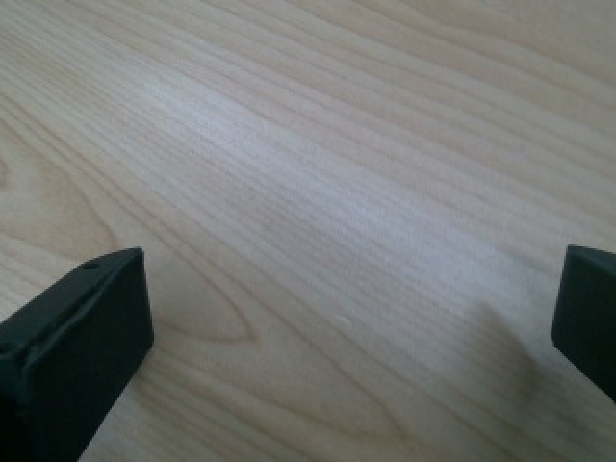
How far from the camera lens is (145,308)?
0.264ft

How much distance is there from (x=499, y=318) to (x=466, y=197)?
34mm

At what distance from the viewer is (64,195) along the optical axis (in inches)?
4.32

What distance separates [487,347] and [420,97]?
3.01 inches

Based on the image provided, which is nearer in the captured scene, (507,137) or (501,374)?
(501,374)

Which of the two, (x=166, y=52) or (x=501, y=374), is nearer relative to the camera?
(x=501, y=374)

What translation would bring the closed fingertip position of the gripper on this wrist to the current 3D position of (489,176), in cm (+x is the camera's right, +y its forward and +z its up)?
(4.3, 0.9, 2.2)

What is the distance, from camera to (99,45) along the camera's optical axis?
0.424 feet

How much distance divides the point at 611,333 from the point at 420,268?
4.5 centimetres

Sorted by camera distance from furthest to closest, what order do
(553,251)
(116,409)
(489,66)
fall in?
(489,66) > (553,251) > (116,409)

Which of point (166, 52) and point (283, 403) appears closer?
point (283, 403)

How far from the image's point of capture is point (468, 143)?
125 millimetres

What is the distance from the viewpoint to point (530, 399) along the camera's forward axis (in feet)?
0.324

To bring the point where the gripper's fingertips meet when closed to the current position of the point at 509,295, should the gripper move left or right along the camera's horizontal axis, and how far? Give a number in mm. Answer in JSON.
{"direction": "right", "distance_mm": 43}

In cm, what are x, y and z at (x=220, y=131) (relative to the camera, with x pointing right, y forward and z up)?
(-2.5, 12.0, 2.8)

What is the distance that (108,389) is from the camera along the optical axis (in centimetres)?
6.9

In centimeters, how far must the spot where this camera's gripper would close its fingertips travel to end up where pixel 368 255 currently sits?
0.7

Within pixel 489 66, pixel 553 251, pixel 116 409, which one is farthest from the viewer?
pixel 489 66

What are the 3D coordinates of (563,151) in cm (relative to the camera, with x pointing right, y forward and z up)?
(7.8, 12.7, 2.4)

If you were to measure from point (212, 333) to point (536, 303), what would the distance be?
82 mm

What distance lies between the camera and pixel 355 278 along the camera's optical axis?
0.350 feet

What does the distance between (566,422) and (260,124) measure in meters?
0.110

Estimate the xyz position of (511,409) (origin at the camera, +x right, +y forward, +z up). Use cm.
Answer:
(4.8, 9.8, -4.2)

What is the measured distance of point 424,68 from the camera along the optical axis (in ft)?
0.443

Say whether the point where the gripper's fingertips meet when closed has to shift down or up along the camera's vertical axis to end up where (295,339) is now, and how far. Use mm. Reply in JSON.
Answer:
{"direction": "down", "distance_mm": 20}

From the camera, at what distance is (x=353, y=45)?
0.136 m
